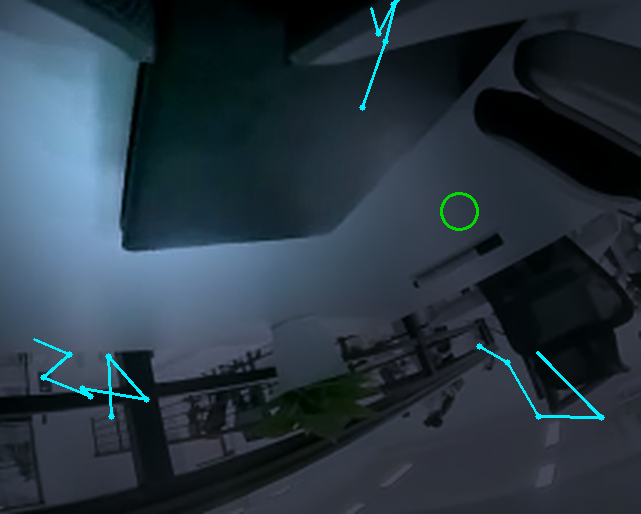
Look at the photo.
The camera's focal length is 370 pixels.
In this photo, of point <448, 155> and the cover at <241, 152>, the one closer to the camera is the cover at <241, 152>.
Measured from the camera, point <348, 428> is 1012mm away.
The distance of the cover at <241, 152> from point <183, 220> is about 43mm.
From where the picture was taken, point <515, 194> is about 417mm away.
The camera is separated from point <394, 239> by 395mm.
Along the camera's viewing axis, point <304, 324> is 563mm out.
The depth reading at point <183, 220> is 156mm.
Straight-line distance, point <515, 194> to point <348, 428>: 809mm.
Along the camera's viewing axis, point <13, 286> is 207mm out.
